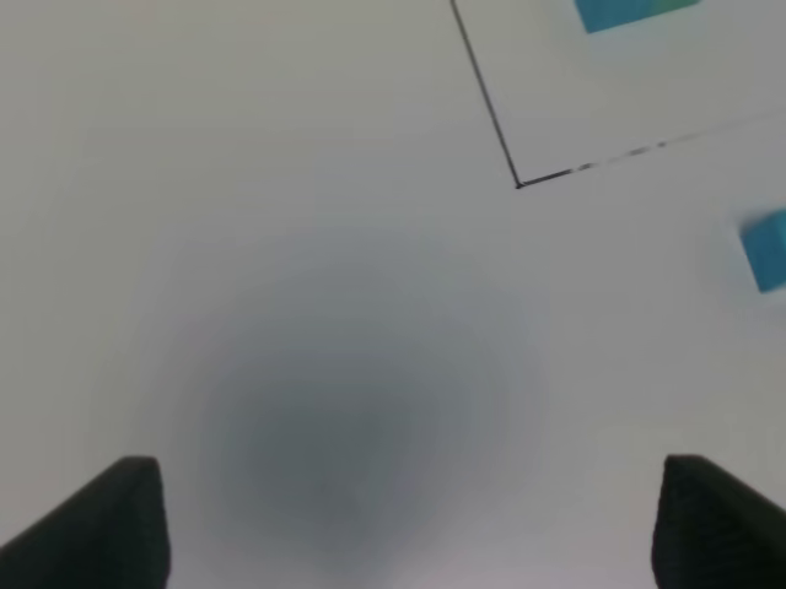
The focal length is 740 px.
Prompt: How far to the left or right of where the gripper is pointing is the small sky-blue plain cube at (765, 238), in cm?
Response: 21.0 centimeters to the right.

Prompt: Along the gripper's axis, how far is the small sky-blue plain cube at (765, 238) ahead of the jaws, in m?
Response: 0.311 meters.

